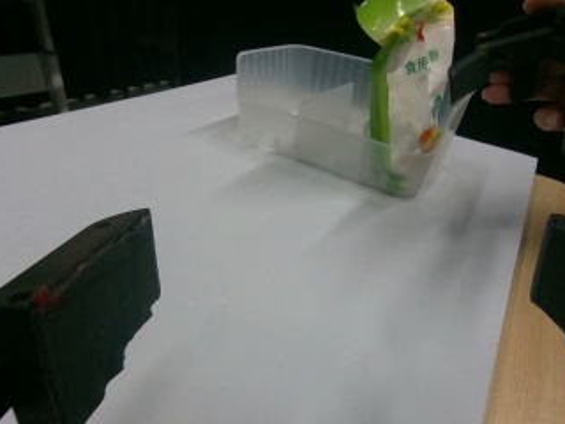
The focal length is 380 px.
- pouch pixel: (406, 75)
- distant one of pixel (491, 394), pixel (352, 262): pixel (352, 262)
